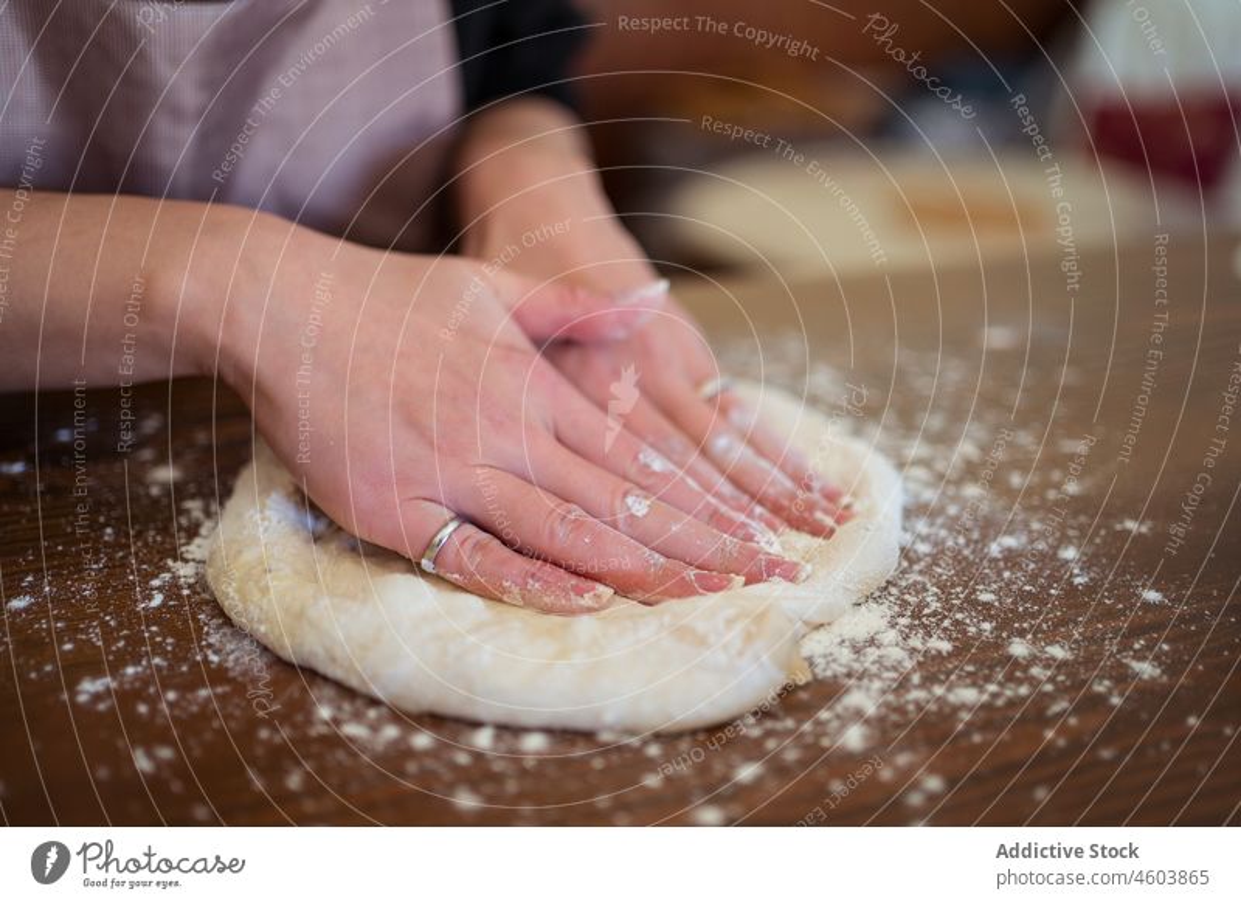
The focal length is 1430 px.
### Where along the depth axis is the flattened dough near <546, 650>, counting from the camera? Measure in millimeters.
About 449 millimeters.

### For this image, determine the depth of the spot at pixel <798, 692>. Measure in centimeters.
It's about 45 centimeters away.

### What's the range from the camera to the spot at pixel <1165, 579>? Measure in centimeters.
Roughly 51 centimeters from the viewpoint.

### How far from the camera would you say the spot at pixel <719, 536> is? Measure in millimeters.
The depth is 495 millimeters.

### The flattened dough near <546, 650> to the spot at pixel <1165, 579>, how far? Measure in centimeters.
Estimated: 23 centimeters.

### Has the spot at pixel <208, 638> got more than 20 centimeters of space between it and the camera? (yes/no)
Yes.

